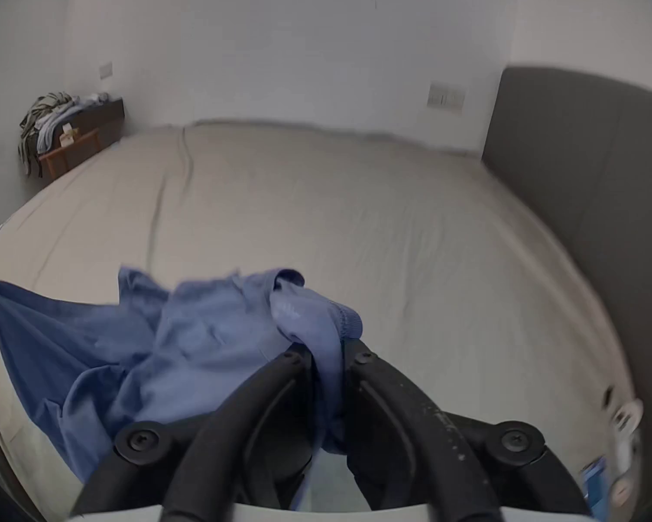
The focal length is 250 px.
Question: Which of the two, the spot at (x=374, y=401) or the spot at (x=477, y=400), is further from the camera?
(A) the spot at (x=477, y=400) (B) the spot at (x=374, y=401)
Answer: A

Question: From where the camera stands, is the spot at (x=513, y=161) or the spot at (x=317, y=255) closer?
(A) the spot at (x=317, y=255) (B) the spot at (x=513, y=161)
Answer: A

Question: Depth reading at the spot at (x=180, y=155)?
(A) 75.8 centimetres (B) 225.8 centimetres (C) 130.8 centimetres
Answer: A

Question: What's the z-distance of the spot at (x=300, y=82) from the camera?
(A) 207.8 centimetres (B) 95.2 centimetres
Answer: B

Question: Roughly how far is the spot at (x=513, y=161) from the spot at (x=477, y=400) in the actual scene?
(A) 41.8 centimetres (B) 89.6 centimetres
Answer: B

